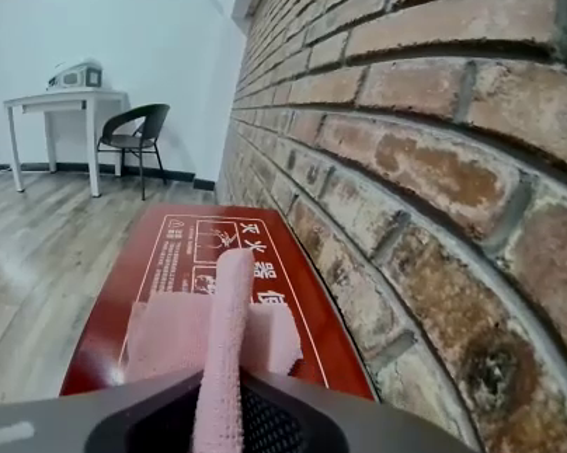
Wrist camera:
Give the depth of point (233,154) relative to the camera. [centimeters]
106 centimeters
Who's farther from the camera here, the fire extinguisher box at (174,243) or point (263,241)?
point (263,241)
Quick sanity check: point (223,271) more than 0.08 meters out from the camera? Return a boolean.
true
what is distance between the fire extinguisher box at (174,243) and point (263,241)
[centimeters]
10 centimeters
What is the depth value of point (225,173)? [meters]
1.31 meters
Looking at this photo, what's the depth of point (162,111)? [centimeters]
131 centimeters
